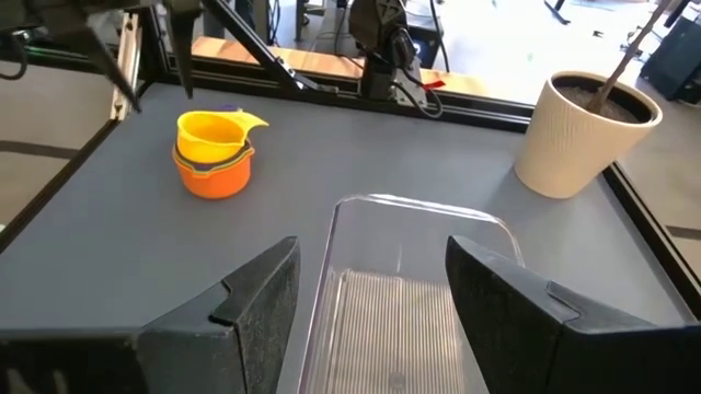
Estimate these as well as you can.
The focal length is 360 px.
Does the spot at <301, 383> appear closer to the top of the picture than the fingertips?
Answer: no
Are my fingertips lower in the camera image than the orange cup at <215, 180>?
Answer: yes
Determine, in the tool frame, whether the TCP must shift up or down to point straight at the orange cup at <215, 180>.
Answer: down
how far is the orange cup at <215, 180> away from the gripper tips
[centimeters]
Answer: 32.8 centimeters
